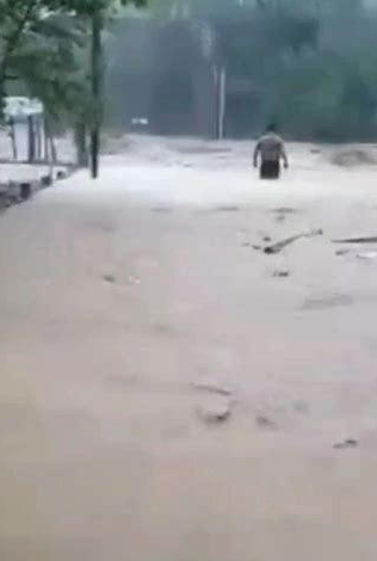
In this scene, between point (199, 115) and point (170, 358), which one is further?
point (199, 115)

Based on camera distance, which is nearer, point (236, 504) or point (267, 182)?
point (236, 504)

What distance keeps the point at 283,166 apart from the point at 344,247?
21.0 meters

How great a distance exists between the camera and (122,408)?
9.50 metres

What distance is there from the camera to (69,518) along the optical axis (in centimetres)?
698

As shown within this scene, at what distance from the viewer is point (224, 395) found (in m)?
9.91

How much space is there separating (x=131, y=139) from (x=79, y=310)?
41.5 meters

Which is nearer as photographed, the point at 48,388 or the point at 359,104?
the point at 48,388

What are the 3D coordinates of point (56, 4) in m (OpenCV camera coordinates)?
(-1.71, -3.57, 21.52)

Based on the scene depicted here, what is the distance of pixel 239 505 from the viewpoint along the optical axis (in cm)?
728

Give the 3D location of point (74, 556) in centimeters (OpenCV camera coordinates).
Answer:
(-44, 106, 643)

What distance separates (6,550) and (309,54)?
2029 inches

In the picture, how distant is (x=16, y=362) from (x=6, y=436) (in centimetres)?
229

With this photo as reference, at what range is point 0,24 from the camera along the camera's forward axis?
20.9 meters

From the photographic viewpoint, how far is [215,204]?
2899 centimetres

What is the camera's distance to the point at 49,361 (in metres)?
11.0

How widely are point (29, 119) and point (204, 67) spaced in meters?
17.8

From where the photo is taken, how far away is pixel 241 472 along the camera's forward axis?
26.0 feet

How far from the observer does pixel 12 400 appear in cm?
963

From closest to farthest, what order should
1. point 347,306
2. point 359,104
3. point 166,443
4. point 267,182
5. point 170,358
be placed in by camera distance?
point 166,443, point 170,358, point 347,306, point 267,182, point 359,104

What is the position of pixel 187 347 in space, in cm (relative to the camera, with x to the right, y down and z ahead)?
(0, 48, 1192)

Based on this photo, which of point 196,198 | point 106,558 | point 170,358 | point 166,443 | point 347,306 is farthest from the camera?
point 196,198

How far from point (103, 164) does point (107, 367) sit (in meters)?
36.3
